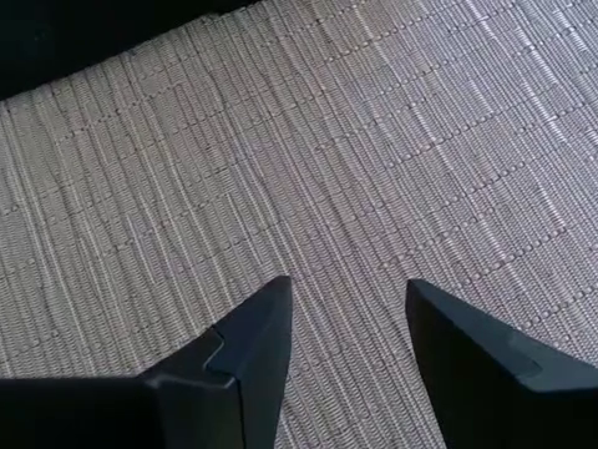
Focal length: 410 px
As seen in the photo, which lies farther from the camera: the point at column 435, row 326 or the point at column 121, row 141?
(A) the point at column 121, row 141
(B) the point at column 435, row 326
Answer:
(A) the point at column 121, row 141
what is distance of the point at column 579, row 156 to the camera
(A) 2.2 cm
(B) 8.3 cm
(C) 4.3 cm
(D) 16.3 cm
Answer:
(D) 16.3 cm
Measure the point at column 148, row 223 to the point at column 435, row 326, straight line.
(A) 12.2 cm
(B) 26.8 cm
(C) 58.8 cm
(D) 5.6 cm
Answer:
(A) 12.2 cm
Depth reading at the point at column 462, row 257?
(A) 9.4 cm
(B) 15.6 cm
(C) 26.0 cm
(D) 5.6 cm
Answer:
(B) 15.6 cm
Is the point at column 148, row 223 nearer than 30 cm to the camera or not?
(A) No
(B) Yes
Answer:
(B) Yes
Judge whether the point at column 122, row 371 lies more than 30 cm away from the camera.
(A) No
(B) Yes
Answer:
(A) No
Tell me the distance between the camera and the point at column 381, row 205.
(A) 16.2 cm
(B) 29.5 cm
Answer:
(A) 16.2 cm
